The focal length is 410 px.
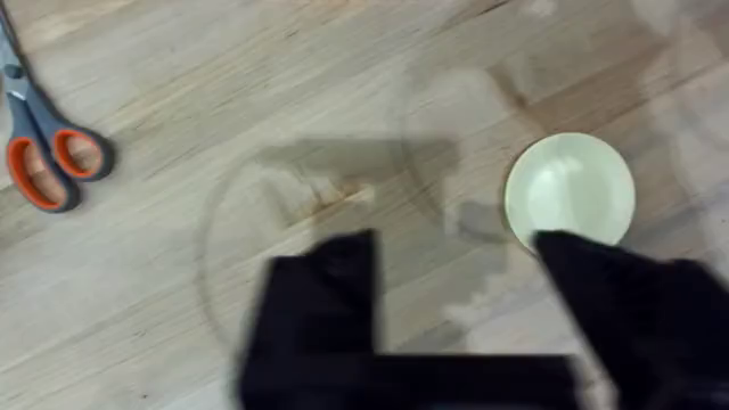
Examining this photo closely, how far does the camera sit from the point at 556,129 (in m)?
0.367

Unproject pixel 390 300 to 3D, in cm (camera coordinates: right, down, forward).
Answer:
(2.6, 8.1, 36.8)

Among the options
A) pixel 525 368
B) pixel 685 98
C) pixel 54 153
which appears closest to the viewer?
pixel 525 368

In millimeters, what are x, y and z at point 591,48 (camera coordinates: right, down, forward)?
(203, -142, 366)

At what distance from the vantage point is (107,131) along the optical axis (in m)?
0.354

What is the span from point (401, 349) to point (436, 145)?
0.184m

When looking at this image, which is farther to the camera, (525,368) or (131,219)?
(131,219)

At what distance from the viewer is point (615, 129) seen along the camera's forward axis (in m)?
0.369

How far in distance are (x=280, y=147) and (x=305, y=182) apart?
0.122ft

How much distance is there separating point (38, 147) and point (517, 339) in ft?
1.446

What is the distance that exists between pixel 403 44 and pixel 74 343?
0.386 metres

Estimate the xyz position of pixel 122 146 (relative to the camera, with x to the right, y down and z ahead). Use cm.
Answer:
(-20.4, -5.4, 35.5)

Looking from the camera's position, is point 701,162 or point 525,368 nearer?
point 525,368

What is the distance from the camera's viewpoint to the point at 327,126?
14.18 inches

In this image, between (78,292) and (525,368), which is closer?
(525,368)

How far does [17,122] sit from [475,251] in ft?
1.312

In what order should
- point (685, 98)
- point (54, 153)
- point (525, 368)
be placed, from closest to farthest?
point (525, 368)
point (54, 153)
point (685, 98)

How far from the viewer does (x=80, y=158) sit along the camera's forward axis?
0.352 m

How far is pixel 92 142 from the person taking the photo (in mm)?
343

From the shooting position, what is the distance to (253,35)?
0.355 m

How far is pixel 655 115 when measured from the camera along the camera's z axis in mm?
370

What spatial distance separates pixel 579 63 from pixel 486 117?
0.312ft

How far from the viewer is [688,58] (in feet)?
1.211
